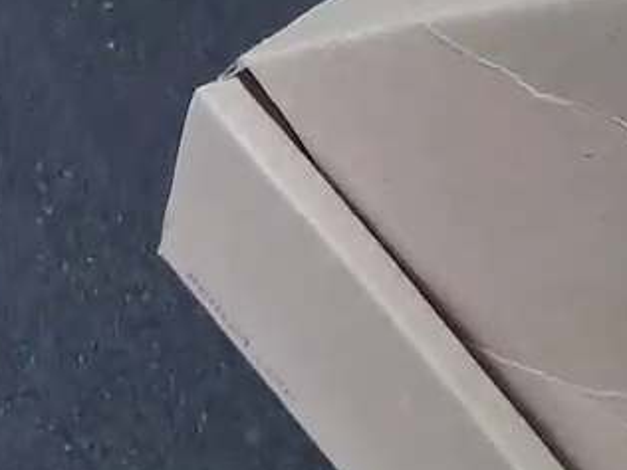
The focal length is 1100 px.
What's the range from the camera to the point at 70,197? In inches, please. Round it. 9 inches.
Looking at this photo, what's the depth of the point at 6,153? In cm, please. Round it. 23 centimeters.
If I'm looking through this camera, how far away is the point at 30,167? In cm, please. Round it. 23 centimeters.
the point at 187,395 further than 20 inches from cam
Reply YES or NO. NO.
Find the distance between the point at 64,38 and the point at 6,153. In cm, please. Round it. 3 centimeters.
